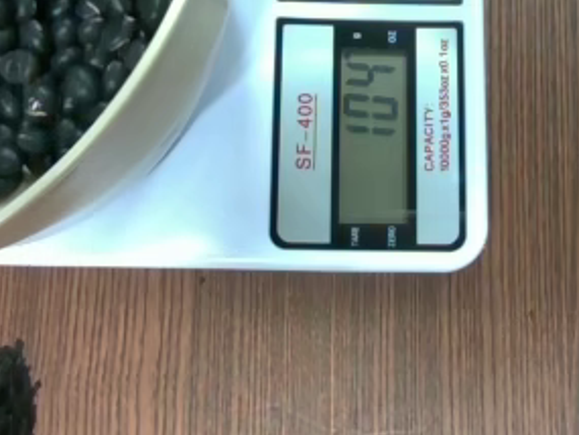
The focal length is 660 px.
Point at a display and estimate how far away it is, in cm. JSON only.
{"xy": [374, 70], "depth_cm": 19.6}
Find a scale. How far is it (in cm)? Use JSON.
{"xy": [319, 175], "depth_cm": 19.1}
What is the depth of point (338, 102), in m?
0.194
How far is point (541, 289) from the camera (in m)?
0.201
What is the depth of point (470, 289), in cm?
20.3
